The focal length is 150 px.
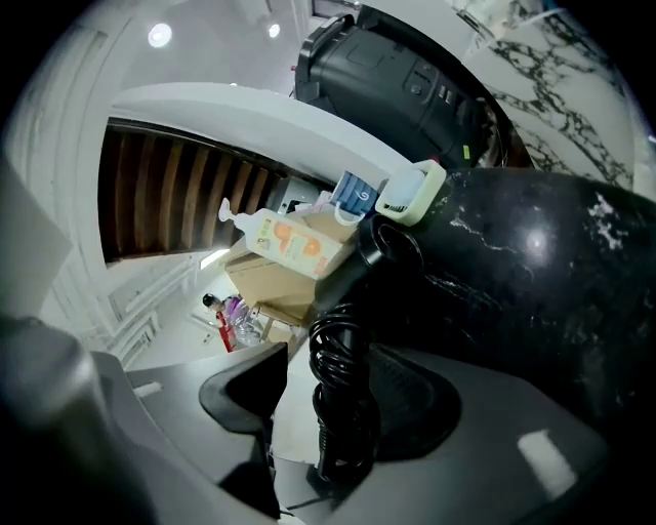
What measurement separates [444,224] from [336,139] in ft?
1.79

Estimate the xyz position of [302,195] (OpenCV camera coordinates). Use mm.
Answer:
(-222, -614, 1296)

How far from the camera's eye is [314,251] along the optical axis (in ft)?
1.04

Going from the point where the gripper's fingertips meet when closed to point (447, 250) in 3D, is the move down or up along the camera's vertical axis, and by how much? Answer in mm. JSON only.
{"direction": "up", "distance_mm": 65}

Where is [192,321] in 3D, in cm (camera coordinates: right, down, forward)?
(-222.6, 93.3, 197.6)

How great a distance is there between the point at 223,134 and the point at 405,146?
1509 mm

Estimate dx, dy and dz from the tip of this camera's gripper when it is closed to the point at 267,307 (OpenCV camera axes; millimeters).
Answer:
(-194, 87, 375)

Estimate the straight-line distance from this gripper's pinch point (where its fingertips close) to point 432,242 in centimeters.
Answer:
13.6

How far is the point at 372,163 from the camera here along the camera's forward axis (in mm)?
517

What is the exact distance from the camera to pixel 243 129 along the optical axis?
2.366 feet

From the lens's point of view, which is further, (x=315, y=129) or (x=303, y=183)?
(x=303, y=183)

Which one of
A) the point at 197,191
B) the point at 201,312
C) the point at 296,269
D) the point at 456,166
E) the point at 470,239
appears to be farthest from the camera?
the point at 201,312

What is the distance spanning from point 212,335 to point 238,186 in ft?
7.48

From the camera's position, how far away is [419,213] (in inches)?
6.08

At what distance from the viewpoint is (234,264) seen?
0.39m

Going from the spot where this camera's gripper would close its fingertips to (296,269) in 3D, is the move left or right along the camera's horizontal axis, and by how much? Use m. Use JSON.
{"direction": "left", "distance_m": 0.060}

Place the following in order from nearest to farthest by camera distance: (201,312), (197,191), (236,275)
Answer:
(236,275) < (197,191) < (201,312)

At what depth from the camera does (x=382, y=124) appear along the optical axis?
55.0cm

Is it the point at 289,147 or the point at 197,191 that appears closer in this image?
the point at 289,147

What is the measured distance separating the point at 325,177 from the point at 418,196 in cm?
159.8

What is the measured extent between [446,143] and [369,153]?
0.41m

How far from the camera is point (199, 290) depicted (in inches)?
95.98

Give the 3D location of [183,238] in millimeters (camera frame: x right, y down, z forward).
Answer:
(-1739, -317, 1461)

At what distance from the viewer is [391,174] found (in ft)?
1.76

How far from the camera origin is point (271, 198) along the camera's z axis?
1.33m

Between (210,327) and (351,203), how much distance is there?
115.04 inches

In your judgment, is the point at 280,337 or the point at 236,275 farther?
the point at 280,337
